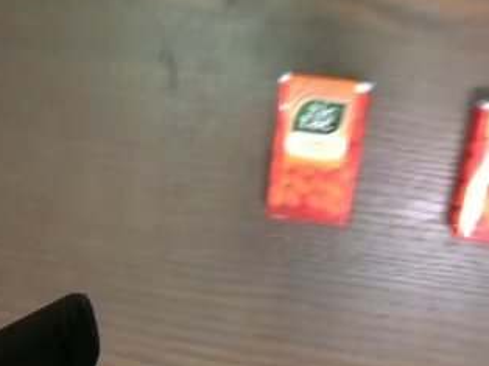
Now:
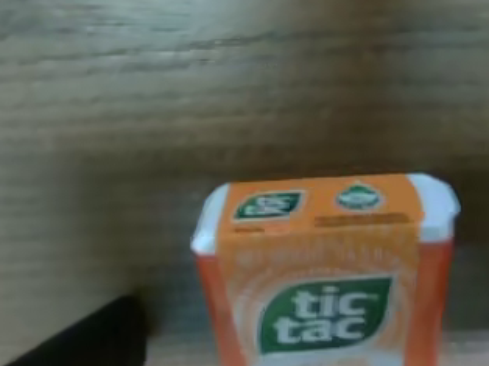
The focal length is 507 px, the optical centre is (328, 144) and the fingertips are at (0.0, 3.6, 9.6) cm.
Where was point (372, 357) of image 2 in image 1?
[334, 141]
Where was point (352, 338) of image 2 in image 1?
[328, 130]
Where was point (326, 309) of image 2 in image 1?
[319, 114]
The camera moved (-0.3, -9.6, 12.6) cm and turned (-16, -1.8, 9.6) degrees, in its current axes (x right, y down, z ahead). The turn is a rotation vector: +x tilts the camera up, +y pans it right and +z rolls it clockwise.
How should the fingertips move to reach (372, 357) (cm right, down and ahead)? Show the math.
Same point in image 1: (334, 141)
Lens distortion: small
Without the rotation = (334, 141) rotated by (16, 1.8, -9.6) degrees = (338, -6)
Shift in y = -6 - 357 = -363 px
Pixels from centre = -6 - 144 = -150 px
Depth = (focal length * move down - pixels from centre * move ahead) / shift = (507 * (-9.6) - (-150) * 12.6) / (-363) = (-4867.2 - (-1890)) / (-363) = -2977.2 / (-363) = 8.2 cm
Right of the camera = (x - centre x) * depth / focal length = (372 - 328) * 8.2 / 507 = 0.7 cm
Down from the camera = (y - centre y) * depth / focal length = (357 - 144) * 8.2 / 507 = 3.4 cm
Offset = (right, down, depth) - fingertips = (0.7, 3.4, 8.2) - (0.0, 3.6, 9.6) = (0.7, -0.2, -1.4) cm
Between the fingers? yes
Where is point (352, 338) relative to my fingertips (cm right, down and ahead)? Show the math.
Same point in image 1: (328, 130)
Lens distortion: small
Without the rotation = (328, 130) rotated by (16, 1.8, -9.6) degrees = (330, -17)
Shift in y = -17 - 338 = -355 px
Pixels from centre = -17 - 144 = -161 px
Depth = (focal length * move down - pixels from centre * move ahead) / shift = (507 * (-9.6) - (-161) * 12.6) / (-355) = (-4867.2 - (-2028.6)) / (-355) = -2838.6 / (-355) = 8.0 cm
Right of the camera = (x - centre x) * depth / focal length = (352 - 328) * 8.0 / 507 = 0.4 cm
Down from the camera = (y - centre y) * depth / focal length = (338 - 144) * 8.0 / 507 = 3.1 cm
Offset = (right, down, depth) - fingertips = (0.4, 3.1, 8.0) - (0.0, 3.6, 9.6) = (0.4, -0.5, -1.6) cm
Between the fingers? maybe
